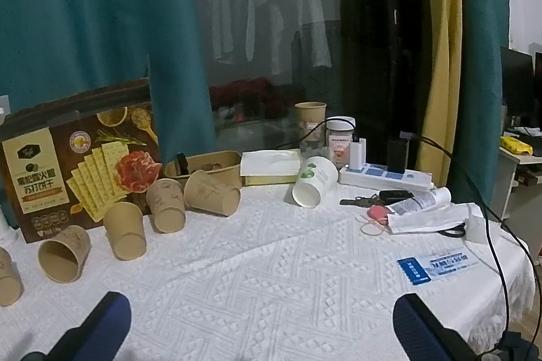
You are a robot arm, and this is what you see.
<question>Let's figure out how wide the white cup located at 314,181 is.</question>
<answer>approx. 6.5 centimetres</answer>
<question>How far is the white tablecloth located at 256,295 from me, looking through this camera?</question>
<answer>approx. 39.3 centimetres</answer>
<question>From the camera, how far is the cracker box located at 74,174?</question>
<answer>approx. 52.2 centimetres</answer>
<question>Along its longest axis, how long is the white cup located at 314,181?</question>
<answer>approx. 10.7 centimetres</answer>
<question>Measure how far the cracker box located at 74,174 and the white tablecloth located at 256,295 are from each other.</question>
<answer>approx. 41.6 centimetres</answer>
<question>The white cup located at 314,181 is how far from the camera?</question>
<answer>approx. 56.6 centimetres</answer>
